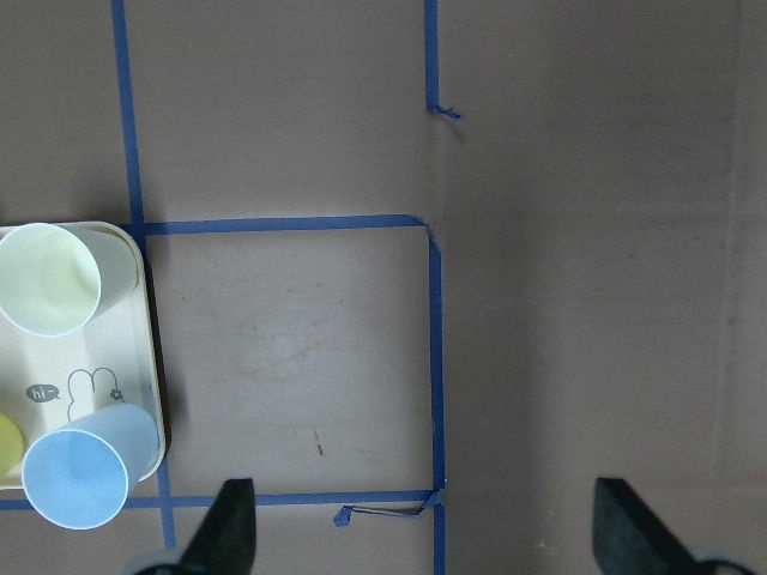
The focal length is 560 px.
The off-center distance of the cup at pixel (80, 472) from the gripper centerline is 260 millimetres to the left.
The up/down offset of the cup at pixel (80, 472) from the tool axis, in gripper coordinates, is 121 millimetres down.
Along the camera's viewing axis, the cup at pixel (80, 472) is 445 millimetres out.
